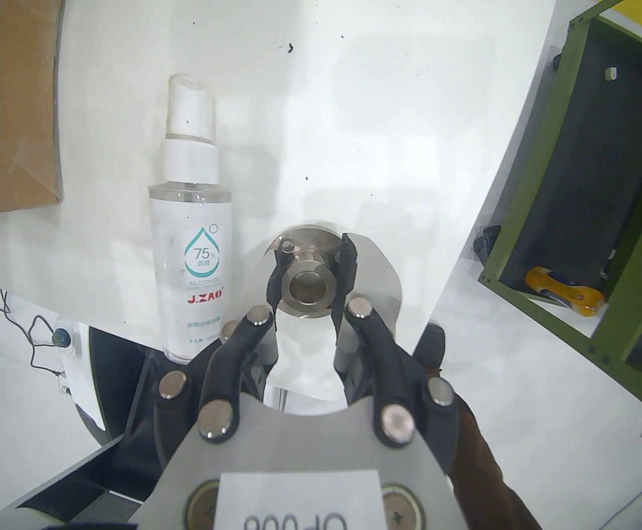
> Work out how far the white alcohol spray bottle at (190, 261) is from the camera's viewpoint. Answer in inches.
4.5 in
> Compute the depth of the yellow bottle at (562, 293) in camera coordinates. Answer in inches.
20.4 in
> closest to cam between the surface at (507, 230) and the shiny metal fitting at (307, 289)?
the shiny metal fitting at (307, 289)
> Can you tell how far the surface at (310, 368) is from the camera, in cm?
17.0 cm
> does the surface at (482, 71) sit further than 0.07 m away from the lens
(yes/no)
yes
